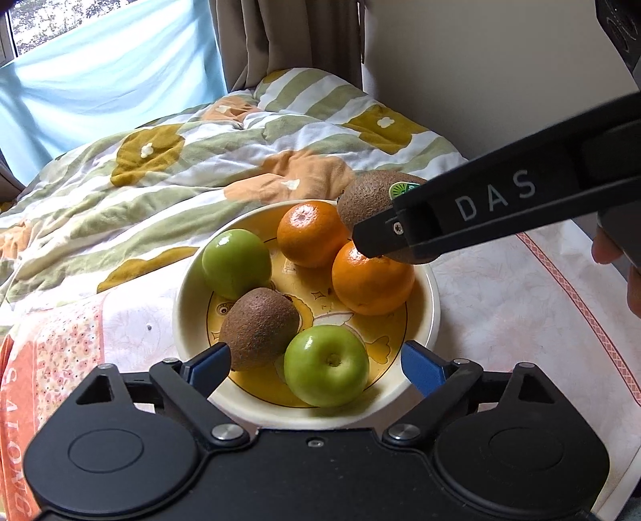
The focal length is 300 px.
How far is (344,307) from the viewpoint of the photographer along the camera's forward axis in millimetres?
236

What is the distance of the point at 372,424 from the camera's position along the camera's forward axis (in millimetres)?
186

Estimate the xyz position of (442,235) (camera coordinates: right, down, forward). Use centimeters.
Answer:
(3.1, -1.1, 6.9)

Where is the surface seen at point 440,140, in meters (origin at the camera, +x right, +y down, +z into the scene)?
(0.312, -0.345, 0.643)

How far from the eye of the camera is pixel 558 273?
0.254 meters

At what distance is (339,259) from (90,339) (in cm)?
25.0

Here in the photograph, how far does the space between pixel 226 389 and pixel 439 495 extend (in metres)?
0.166

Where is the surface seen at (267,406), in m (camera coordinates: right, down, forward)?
(-0.032, 0.084, 0.182)

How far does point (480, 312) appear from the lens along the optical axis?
0.234 meters

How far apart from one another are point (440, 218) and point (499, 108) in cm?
91.2

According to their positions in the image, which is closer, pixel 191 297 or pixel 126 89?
pixel 191 297

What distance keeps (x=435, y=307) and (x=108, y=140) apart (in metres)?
1.069

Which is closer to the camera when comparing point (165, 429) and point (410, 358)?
point (165, 429)

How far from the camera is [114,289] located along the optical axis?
279 mm

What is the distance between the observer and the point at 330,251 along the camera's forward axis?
0.781 ft

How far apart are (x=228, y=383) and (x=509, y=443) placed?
0.181m

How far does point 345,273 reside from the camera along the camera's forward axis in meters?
0.206

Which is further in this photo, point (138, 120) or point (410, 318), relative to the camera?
point (138, 120)

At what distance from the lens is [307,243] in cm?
23.2

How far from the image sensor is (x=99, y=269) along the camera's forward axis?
53.4 centimetres

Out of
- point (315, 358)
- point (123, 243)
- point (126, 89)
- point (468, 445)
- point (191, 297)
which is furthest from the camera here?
point (126, 89)

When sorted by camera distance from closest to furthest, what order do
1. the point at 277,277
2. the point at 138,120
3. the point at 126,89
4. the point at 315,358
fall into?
the point at 315,358, the point at 277,277, the point at 126,89, the point at 138,120

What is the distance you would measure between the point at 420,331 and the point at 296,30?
1186mm
